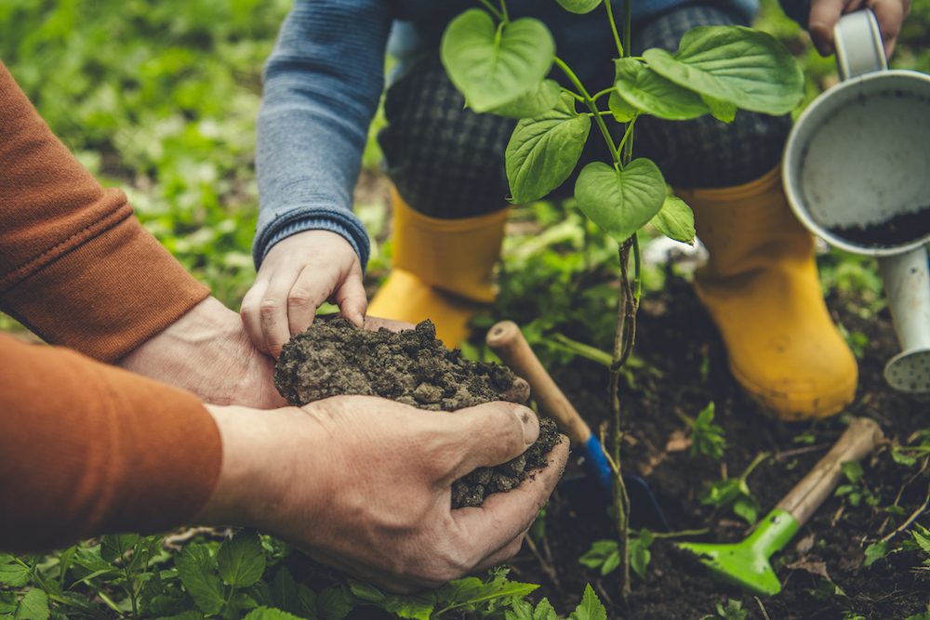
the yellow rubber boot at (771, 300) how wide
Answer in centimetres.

I'd estimate 9cm.

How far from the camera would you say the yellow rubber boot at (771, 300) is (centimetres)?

55cm or so.

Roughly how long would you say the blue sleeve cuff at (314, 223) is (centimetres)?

That's around 7cm.

